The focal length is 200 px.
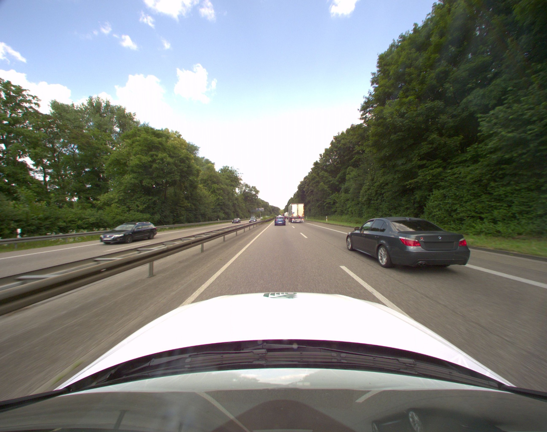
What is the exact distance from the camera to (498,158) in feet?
35.7

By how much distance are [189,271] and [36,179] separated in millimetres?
38926

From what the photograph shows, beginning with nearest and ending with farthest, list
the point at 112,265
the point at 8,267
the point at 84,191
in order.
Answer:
the point at 112,265 < the point at 8,267 < the point at 84,191

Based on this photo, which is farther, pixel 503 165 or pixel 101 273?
pixel 503 165

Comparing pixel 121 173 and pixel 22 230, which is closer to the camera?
pixel 22 230

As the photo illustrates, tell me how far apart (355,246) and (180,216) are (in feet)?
117

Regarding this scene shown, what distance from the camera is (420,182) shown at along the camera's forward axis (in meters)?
17.3

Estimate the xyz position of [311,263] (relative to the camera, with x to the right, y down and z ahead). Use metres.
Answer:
(1.08, 1.52, 6.46)

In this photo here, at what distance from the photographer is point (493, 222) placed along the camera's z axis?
11.4 metres

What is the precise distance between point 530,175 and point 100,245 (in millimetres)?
25463

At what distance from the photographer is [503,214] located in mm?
10539

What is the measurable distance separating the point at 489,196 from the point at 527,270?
27.3 ft

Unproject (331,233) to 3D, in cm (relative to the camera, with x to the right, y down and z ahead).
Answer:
(453, 151, 1701)

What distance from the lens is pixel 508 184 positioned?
10.6m

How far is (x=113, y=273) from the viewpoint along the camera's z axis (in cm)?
419

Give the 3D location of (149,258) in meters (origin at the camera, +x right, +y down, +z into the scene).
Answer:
(-3.33, 1.14, 5.34)

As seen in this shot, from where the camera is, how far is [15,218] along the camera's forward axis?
46.7ft

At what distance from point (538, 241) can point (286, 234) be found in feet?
41.7

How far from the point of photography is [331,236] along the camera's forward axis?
14.2m

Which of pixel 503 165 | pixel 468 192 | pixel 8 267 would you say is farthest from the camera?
pixel 468 192

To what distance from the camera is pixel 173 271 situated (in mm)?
6246

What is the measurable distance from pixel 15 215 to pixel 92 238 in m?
5.49

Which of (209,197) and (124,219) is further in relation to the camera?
(209,197)
